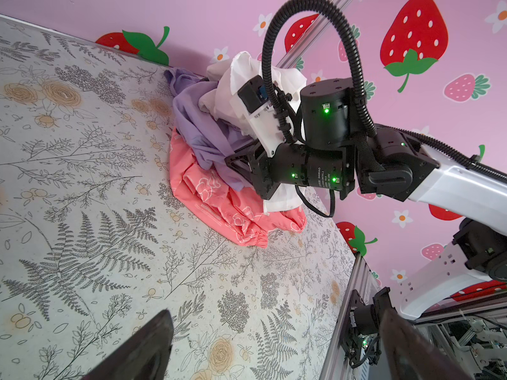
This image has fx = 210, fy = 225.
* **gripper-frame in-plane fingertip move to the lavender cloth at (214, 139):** left 10.3 centimeters, then up 1.2 centimeters
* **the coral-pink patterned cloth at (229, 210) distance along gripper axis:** 27.1 centimeters
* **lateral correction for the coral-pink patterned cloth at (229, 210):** left
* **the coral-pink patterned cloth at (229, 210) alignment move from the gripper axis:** left 8.5 centimeters, then down 10.1 centimeters
